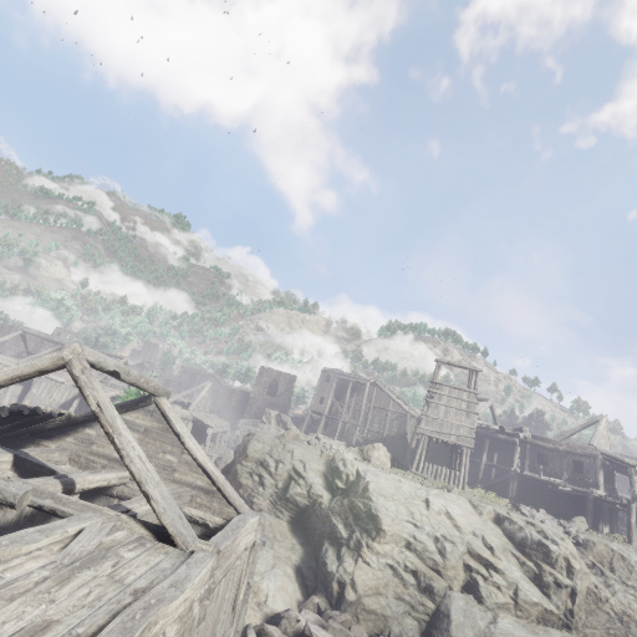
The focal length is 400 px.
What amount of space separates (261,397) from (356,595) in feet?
155

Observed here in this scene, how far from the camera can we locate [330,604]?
16855mm

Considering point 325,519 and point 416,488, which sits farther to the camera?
point 416,488

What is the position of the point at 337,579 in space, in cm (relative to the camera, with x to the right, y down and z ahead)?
(80, 1101, 1710)

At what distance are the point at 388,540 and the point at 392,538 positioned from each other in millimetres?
215

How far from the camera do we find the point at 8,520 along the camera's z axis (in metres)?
13.0

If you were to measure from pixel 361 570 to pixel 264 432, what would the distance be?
10.1 metres

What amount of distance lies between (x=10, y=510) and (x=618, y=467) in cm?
3884

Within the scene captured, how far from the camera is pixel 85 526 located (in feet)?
25.4

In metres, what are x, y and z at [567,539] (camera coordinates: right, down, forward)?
(12.65, 11.24, 20.62)

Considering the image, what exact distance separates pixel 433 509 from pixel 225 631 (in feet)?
39.6

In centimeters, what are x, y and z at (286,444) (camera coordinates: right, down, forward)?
(-189, 753, 2381)

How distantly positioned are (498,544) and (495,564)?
4.24 feet

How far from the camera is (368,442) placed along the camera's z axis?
48.3 metres

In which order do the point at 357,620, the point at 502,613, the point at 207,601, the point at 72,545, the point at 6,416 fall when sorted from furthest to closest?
1. the point at 502,613
2. the point at 357,620
3. the point at 6,416
4. the point at 207,601
5. the point at 72,545

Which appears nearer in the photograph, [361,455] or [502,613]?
[502,613]

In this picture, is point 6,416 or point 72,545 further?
point 6,416

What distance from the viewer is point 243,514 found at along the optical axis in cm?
1198

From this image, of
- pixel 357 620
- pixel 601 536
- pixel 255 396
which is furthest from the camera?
pixel 255 396

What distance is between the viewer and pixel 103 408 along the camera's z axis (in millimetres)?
9070

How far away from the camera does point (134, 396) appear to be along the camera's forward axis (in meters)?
25.6

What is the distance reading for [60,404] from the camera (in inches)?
1420

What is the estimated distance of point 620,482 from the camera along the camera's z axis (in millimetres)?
53325
